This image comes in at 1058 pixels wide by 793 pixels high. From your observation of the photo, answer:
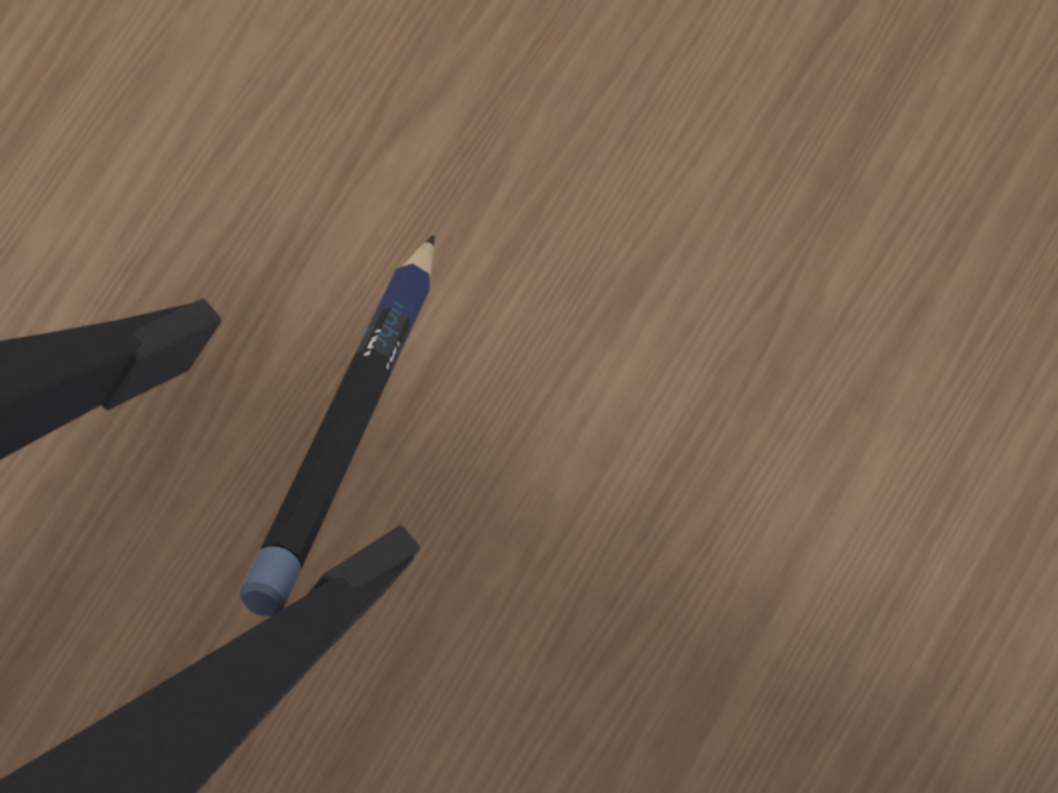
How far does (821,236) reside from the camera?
5.120 feet

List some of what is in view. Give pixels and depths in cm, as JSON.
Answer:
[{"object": "pencil", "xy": [337, 439], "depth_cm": 37.9}]

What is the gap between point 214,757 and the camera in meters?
0.314

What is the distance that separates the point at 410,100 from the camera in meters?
1.591

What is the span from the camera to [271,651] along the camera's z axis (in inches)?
13.18

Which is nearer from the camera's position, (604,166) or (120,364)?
(120,364)

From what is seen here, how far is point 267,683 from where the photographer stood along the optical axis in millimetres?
330

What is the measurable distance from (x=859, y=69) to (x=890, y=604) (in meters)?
0.402

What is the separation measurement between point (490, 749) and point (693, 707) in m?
0.140

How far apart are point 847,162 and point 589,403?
26.4 cm

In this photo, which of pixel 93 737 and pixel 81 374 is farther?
pixel 81 374

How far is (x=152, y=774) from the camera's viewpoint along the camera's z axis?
0.305 meters

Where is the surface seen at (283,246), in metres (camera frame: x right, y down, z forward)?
(-0.177, -0.108, 1.559)

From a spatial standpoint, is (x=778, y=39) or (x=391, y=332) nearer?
(x=391, y=332)

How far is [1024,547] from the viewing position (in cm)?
149.5

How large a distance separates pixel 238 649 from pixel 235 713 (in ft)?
0.040

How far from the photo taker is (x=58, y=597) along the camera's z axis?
148.5 cm

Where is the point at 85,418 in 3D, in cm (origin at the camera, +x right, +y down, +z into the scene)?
(-31.2, 1.6, 152.2)
